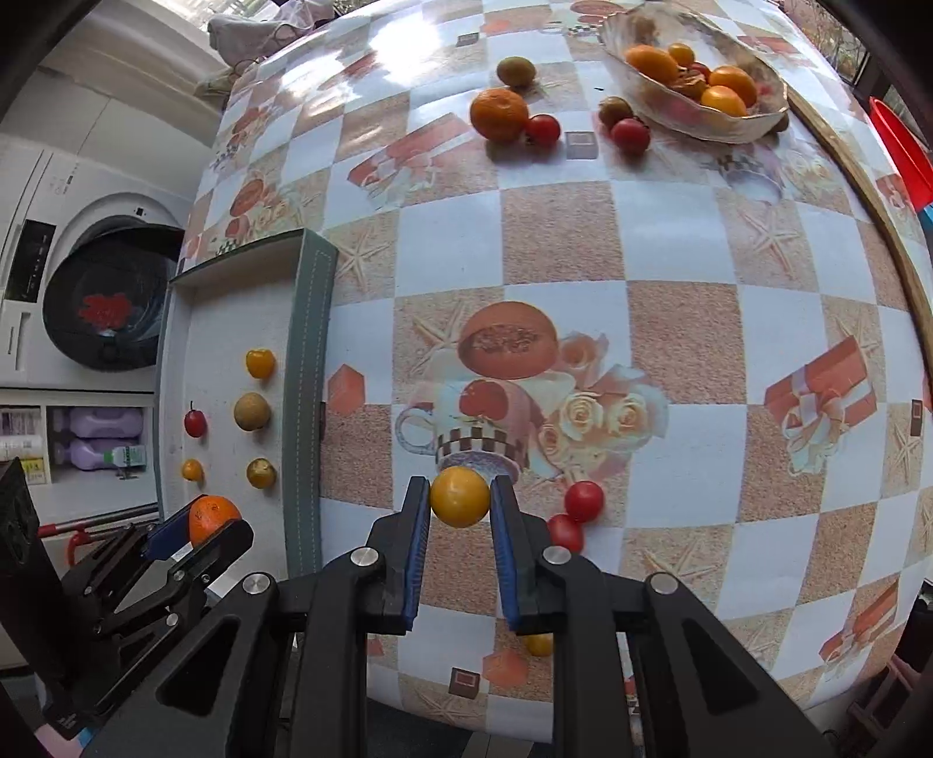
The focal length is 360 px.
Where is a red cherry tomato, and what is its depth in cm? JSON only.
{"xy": [584, 501], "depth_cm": 15.4}
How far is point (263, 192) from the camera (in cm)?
26.0
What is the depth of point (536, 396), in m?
0.179
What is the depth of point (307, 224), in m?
0.236
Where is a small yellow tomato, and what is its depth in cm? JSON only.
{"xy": [458, 498], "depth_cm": 11.0}
